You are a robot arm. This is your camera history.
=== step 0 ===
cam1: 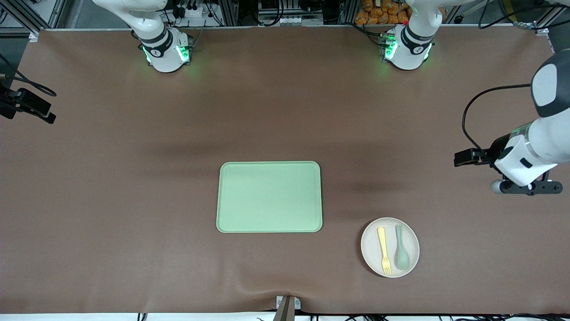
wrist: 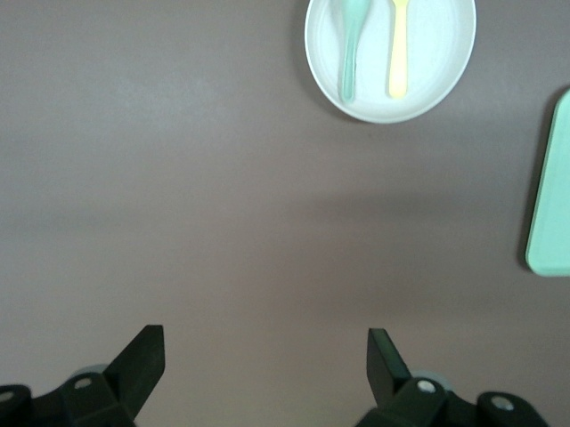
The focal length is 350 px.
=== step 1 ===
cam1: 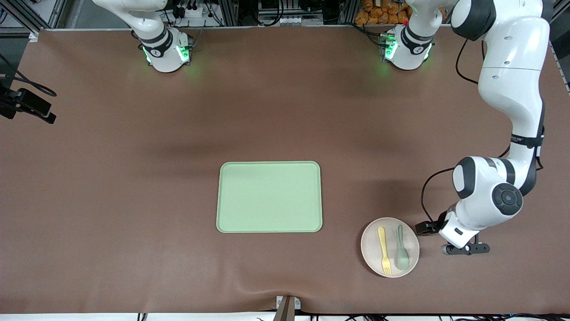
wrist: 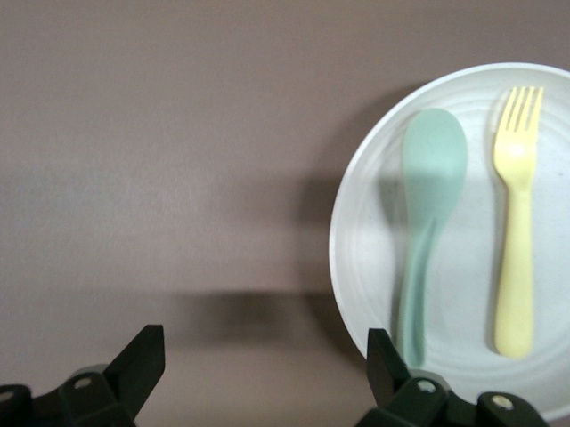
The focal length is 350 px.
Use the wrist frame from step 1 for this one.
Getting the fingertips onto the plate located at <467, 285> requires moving 12 cm to the right, 2 cm up and 5 cm forward.
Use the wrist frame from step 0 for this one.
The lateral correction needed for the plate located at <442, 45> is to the right.
